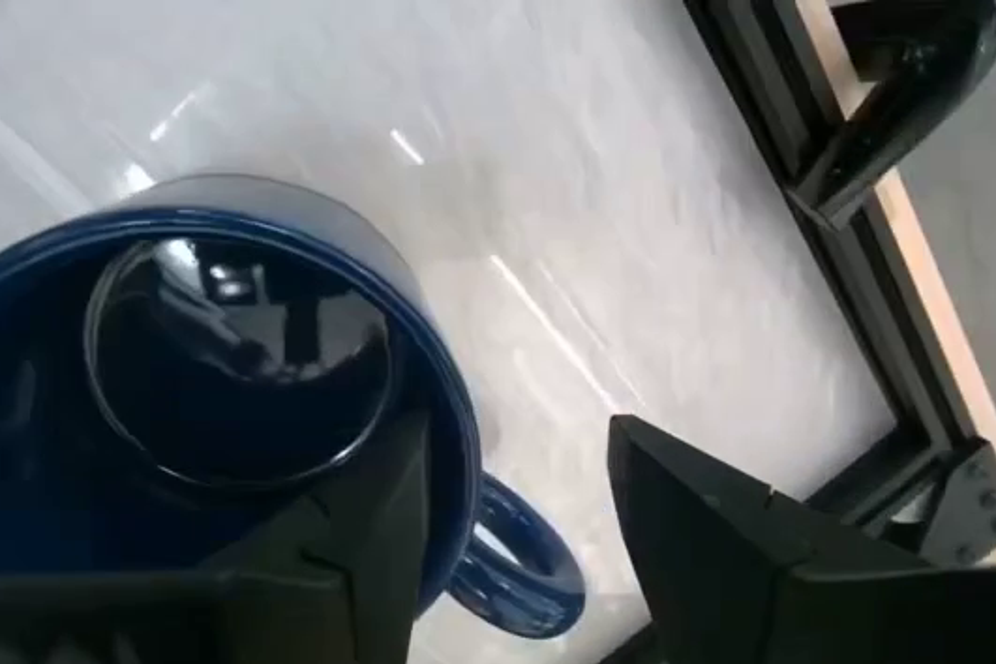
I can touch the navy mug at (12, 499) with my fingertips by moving 11.8 centimetres left, 2.8 centimetres down and 2.1 centimetres forward.
